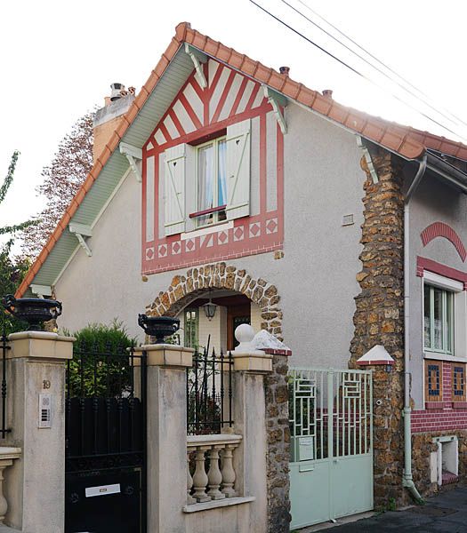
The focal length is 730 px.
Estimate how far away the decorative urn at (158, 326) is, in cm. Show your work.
Edges: (138, 323), (179, 328)
Physical span ≈ 38.3 cm
Span in the image = √((179 − 138)² + (328 − 323)²) = 41 px
Distance = focal length × physical span / span in the image = 730 × 38.3 / 41 = 681.9 cm
